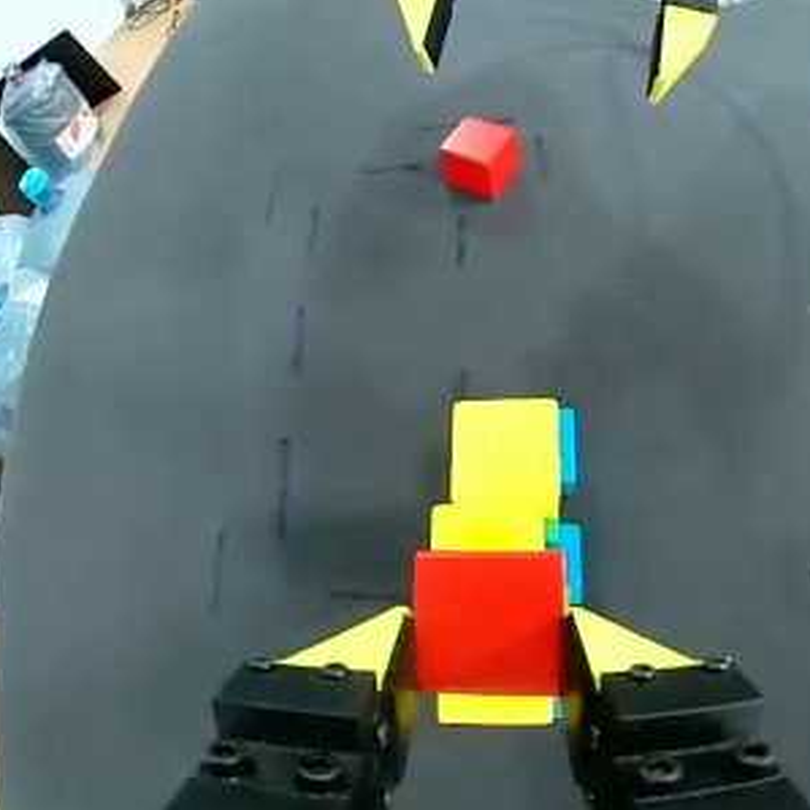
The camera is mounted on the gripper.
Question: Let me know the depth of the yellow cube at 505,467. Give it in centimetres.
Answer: 15.7 cm

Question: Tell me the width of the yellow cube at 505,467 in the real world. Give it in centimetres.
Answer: 2.9 cm

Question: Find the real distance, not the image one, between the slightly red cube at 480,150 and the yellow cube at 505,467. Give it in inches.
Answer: 7.4 in

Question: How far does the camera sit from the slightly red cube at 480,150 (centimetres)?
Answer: 27.5 cm

